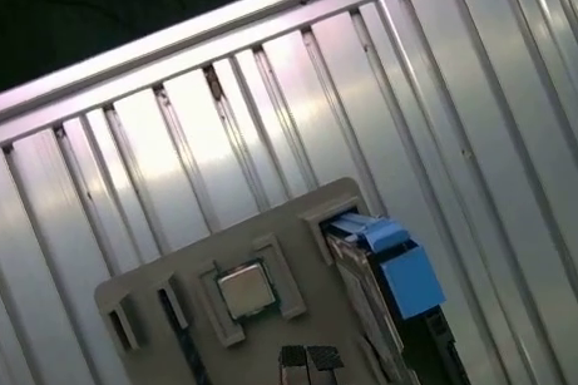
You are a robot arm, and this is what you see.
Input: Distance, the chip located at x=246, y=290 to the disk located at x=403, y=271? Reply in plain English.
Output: Around 15.9 cm, point to point.
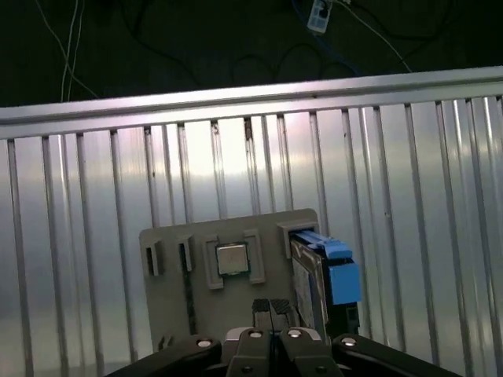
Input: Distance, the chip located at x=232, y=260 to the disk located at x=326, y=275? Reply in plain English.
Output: Around 15.2 cm, point to point.
